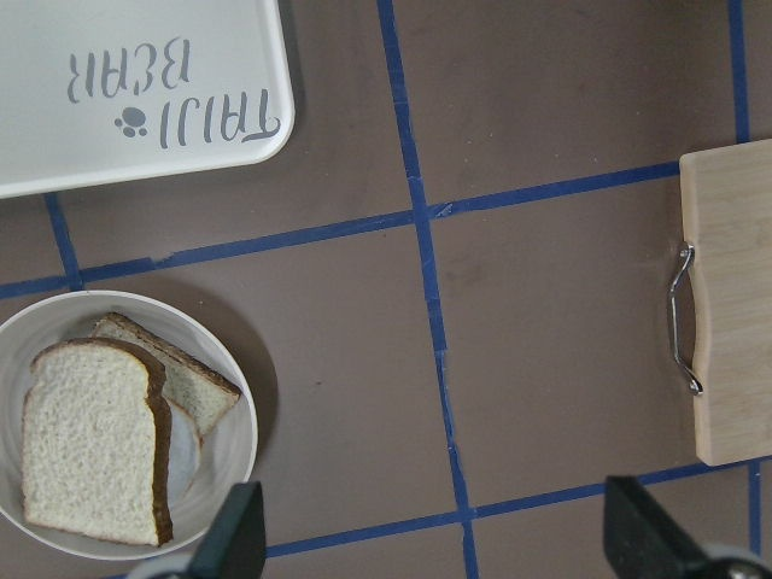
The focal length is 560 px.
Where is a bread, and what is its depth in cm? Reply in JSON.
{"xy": [98, 415], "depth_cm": 36.7}
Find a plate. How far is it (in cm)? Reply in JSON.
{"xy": [52, 320], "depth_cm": 37.9}
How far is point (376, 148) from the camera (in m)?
0.383
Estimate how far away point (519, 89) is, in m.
0.382
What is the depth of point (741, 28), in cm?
38.3
